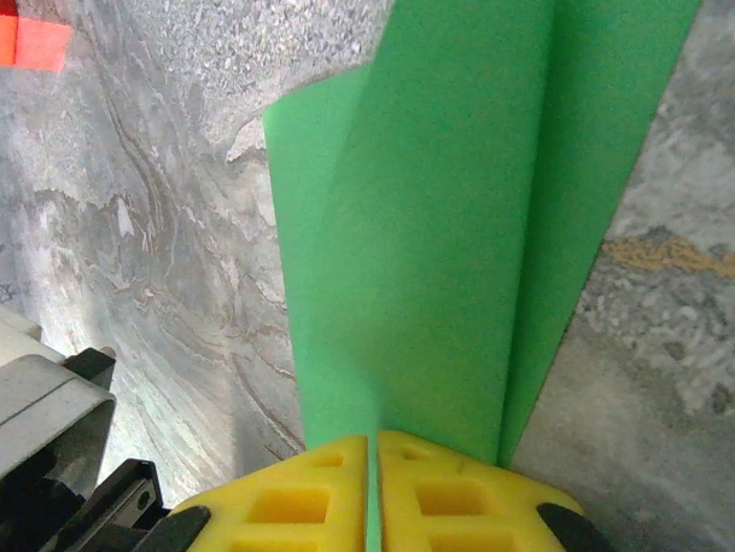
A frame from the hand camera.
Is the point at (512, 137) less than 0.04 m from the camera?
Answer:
No
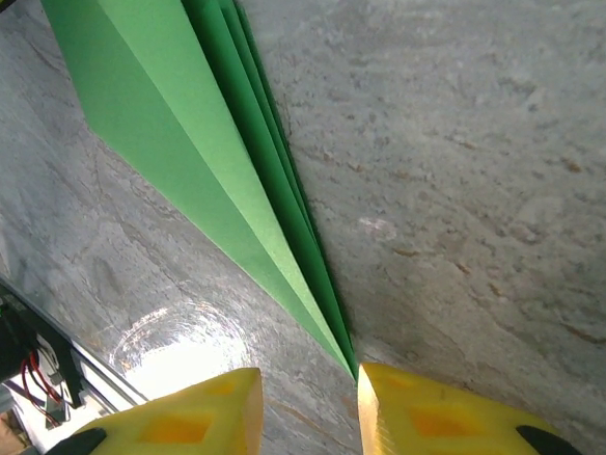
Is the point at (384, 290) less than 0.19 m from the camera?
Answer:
Yes
